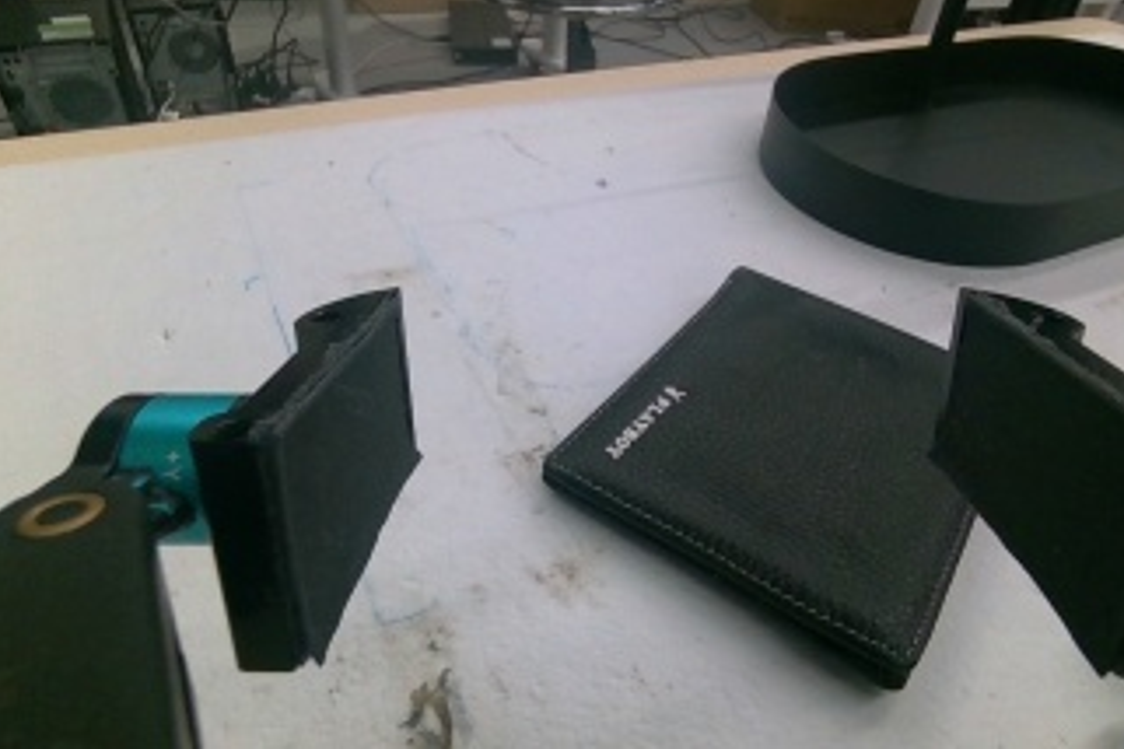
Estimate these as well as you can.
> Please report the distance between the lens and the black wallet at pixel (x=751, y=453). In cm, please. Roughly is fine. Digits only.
20
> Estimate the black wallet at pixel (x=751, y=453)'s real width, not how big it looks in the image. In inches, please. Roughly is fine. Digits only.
4
